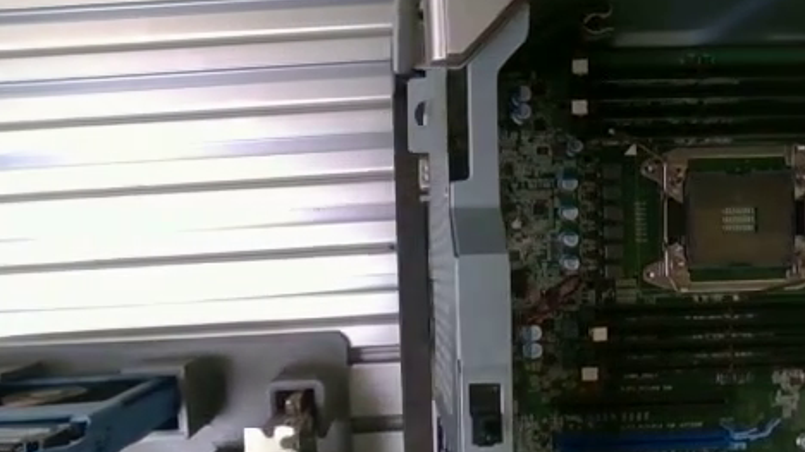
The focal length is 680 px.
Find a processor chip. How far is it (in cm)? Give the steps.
Position in the image: (742, 213)
Edge pixels: (687, 219), (795, 219)
Size in the image = 795 - 687 = 108 px
Actual size ≈ 5.8 cm
Distance from the camera = focal length × actual size / size in the image = 680 × 5.8 / 108 = 36.5 cm
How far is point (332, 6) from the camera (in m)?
0.373
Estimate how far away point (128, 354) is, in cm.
37.9
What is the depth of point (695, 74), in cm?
35.3
